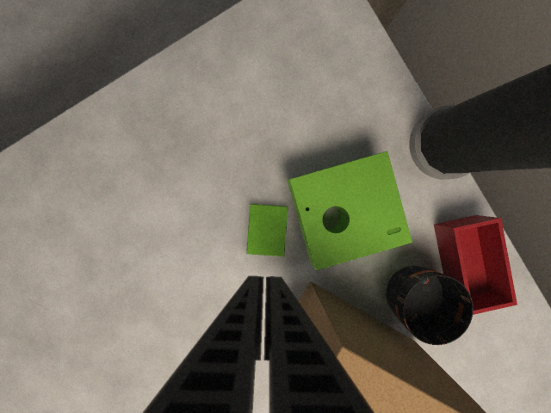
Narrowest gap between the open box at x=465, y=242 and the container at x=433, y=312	0.4 centimeters
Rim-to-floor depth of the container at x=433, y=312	6.2 centimeters
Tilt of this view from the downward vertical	3°
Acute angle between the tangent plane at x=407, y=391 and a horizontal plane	1°
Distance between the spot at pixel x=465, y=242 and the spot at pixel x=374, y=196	15.1 centimeters
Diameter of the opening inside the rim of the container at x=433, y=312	7.6 centimeters
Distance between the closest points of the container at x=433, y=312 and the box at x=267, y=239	13.7 centimeters
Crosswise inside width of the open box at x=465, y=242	4.7 centimeters
